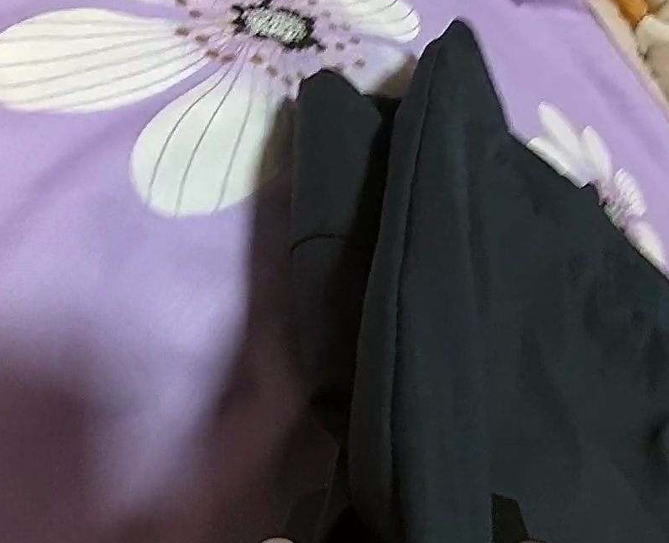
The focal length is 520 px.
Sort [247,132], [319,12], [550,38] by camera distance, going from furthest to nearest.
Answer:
1. [550,38]
2. [319,12]
3. [247,132]

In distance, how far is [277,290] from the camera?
16.7cm

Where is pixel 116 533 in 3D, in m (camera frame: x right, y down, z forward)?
(-0.056, 0.062, 0.107)

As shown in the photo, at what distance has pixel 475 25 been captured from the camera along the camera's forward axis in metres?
0.384

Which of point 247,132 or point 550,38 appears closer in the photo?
point 247,132

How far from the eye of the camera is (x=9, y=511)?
0.310 feet

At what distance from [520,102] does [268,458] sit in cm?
33.7

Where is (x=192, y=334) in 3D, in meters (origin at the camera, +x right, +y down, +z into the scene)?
(-0.041, 0.017, 0.144)

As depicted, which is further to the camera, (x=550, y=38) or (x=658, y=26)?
(x=658, y=26)

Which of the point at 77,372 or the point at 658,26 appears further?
the point at 658,26

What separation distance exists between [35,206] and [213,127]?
73 mm

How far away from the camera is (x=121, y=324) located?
5.23 inches

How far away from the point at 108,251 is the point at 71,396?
43 mm

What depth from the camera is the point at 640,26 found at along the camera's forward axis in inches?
23.19

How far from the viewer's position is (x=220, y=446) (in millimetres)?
133

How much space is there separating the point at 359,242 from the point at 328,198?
0.017 meters

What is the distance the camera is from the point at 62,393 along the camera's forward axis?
0.379 ft

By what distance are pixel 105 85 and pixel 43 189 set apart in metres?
0.049

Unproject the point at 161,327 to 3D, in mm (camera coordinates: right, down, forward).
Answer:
(-49, 15, 139)

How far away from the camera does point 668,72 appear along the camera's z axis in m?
0.613

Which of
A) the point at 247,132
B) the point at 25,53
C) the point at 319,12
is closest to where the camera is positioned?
the point at 25,53

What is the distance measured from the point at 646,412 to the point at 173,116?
28.6cm

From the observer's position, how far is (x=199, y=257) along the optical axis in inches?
6.16
